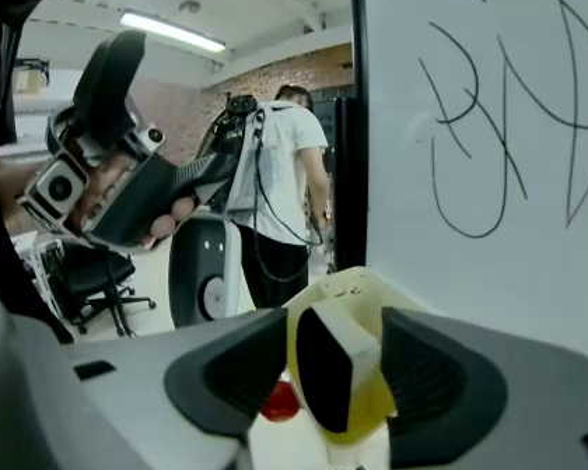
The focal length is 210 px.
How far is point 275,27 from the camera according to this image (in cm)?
198.6

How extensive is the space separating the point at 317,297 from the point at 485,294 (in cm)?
12.8

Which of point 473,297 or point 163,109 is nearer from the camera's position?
point 473,297

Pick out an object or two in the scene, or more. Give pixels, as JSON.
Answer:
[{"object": "eraser", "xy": [361, 386]}, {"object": "box", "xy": [346, 291]}]

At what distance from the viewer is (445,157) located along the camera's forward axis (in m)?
0.099

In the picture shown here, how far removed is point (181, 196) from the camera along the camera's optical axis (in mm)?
156

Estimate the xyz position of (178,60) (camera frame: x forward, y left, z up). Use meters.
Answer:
(2.410, 1.878, 2.498)

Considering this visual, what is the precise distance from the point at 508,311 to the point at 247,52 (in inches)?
146.10

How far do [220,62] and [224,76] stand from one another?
0.238 meters

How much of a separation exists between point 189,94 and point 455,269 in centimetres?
458.6

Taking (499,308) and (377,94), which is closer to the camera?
(499,308)

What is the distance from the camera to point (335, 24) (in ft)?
5.609

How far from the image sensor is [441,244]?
0.381ft

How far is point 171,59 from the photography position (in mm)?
2320

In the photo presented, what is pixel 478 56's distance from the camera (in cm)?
5.9

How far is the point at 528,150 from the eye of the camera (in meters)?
0.054

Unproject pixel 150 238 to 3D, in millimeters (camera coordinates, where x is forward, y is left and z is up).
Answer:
(154, 112, -5)

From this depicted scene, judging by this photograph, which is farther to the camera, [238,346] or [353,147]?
[353,147]
